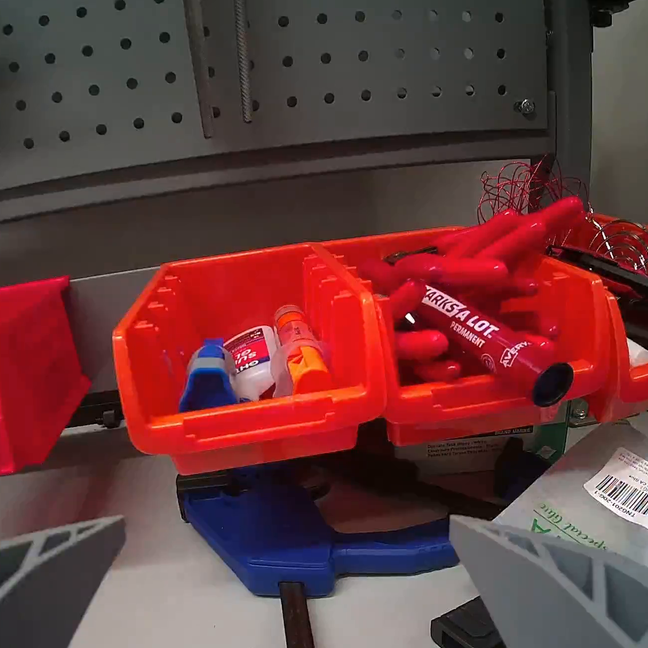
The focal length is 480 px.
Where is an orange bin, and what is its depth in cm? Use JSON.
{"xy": [200, 299], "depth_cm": 31.9}
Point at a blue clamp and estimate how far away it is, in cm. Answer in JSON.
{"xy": [262, 522], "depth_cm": 27.6}
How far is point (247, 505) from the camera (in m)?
0.293
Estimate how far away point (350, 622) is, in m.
0.235
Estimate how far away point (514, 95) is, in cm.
31.8
